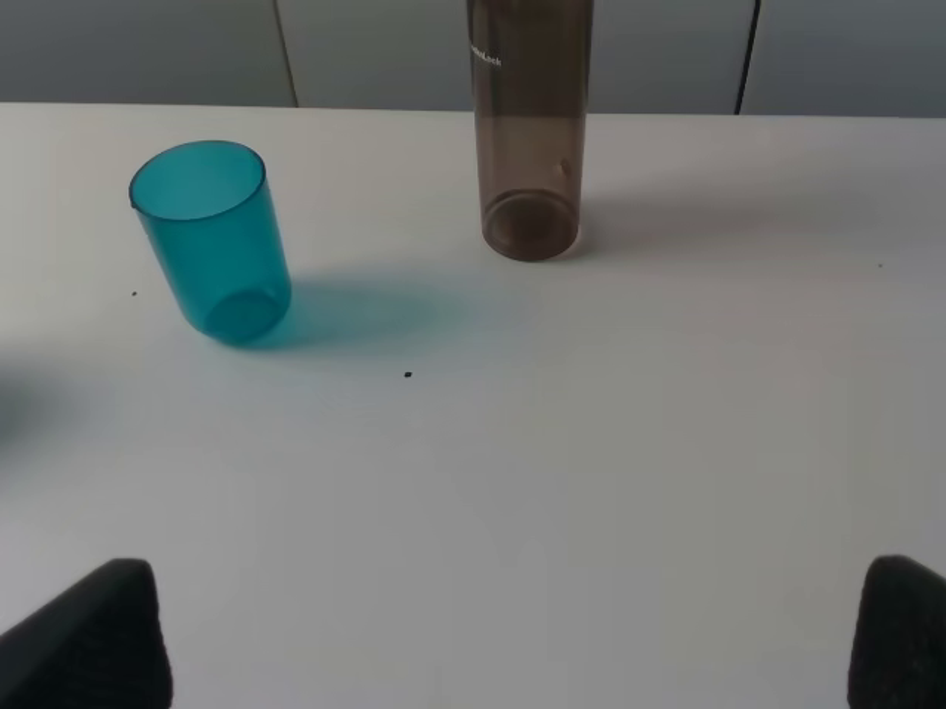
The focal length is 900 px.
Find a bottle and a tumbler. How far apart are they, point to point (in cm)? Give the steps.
Bottle: pixel (531, 133), depth ~ 45.3 cm
Tumbler: pixel (212, 241), depth ~ 42.3 cm
Gap in the image plane ~ 16.2 cm
Depth gap = 45.3 - 42.3 = 3.0 cm
Straight-line distance = sqrt(gap in the image plane**2 + depth gap**2) = sqrt(16.2**2 + 3.0**2) = 16.5 cm
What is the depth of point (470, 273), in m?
0.512
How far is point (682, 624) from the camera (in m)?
0.364
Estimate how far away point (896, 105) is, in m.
0.729
